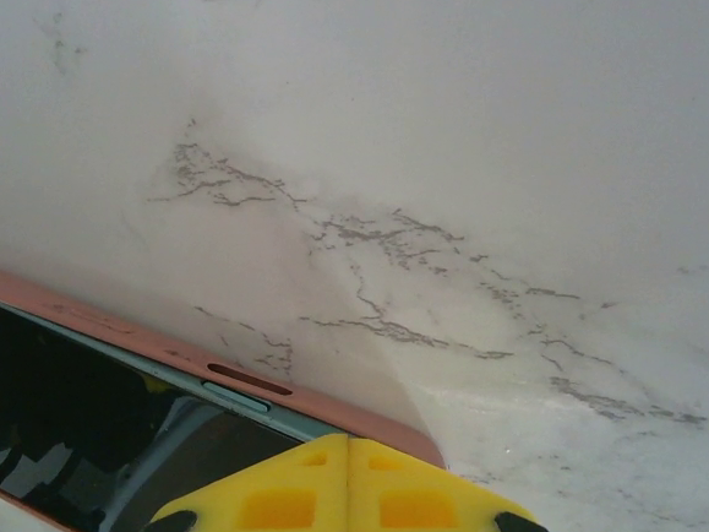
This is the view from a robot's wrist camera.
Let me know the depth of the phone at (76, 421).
The phone at (76, 421) sits about 0.130 m away.
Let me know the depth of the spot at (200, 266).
The spot at (200, 266) sits about 0.116 m away.
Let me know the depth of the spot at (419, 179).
The spot at (419, 179) sits about 0.098 m away.
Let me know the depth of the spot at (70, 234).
The spot at (70, 234) sits about 0.123 m away.
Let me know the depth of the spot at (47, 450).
The spot at (47, 450) sits about 0.137 m away.
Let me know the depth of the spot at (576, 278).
The spot at (576, 278) sits about 0.095 m away.
